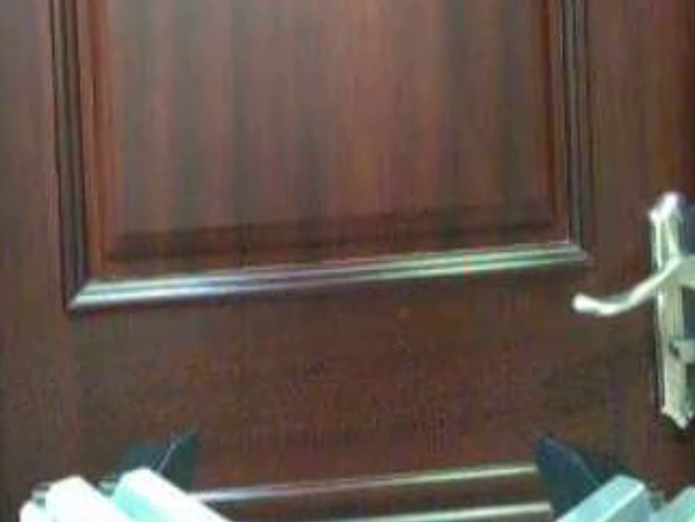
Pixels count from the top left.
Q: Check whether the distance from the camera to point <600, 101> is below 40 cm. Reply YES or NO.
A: NO.
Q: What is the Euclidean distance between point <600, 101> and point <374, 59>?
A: 20.2 cm.
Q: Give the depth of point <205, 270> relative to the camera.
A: 63.3 cm.
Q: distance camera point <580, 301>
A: 58.8 cm.
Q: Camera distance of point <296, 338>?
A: 63.5 cm.
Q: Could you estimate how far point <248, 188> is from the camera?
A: 63.1 cm.
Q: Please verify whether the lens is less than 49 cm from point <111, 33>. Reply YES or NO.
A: NO.
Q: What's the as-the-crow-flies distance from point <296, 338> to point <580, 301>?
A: 24.2 cm.
